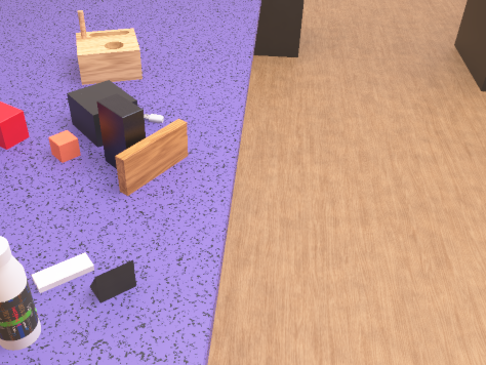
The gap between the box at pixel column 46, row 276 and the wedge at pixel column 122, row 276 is 2.0 centimetres.
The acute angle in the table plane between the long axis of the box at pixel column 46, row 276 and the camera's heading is 53°.
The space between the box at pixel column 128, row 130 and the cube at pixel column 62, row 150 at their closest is 4.1 centimetres.
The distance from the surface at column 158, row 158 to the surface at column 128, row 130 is 6.0 centimetres.
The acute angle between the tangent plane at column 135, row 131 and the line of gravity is 0°.
